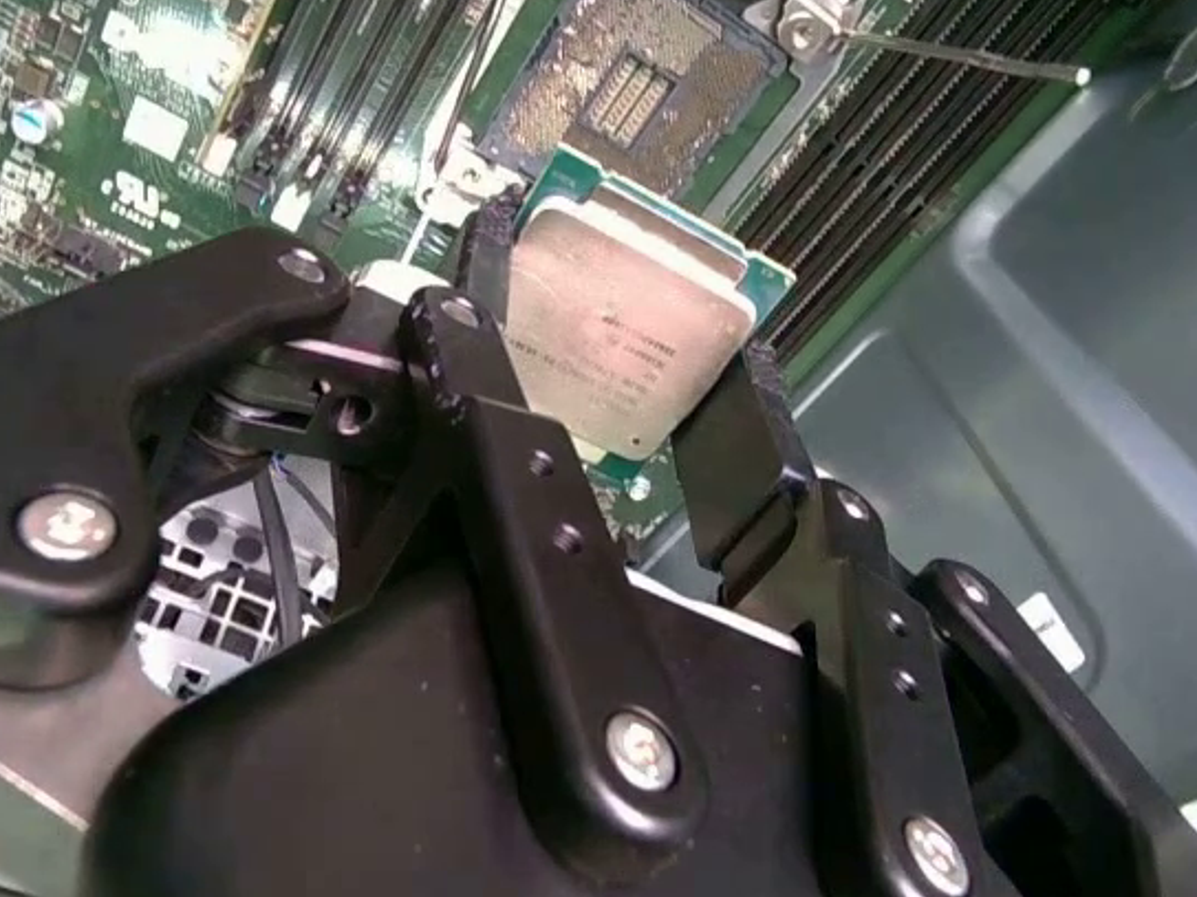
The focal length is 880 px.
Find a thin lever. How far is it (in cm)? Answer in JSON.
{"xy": [951, 53], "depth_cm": 16.2}
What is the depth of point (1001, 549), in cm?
17.3
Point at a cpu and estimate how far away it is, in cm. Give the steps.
Pixel: (624, 322)
Edges: (509, 252), (718, 375)
Apparent size = √((718 - 509)² + (375 - 252)²) = 243 px
Actual size ≈ 4.2 cm
Depth = focal length · actual size / apparent size = 880 · 4.2 / 243 = 15.2 cm
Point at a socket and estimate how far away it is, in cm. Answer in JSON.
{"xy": [653, 67], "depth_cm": 20.5}
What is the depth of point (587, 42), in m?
0.201
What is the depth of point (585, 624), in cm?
7.1
